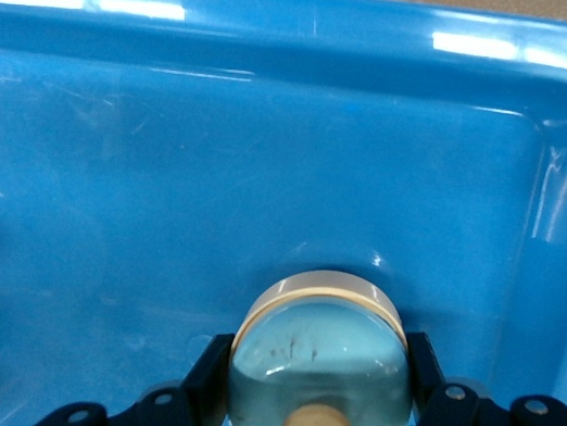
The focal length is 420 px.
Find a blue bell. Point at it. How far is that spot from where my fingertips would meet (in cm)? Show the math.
Where the fingertips would meet: pixel (320, 350), depth ≈ 16.4 cm
Blue bell: pixel (320, 364), depth ≈ 11.7 cm
Forward = object depth − fingertip depth = 11.7 − 16.4 = -4.7 cm
Right of the fingertips ≈ 0.3 cm
Down from the fingertips ≈ -1.3 cm
Distance = √(forward² + right² + down²) = √((-4.7)² + 0.3² + (-1.3)²) = 4.9 cm
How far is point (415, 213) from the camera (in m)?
0.15
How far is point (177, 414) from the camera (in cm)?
10.4
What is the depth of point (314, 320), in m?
0.12
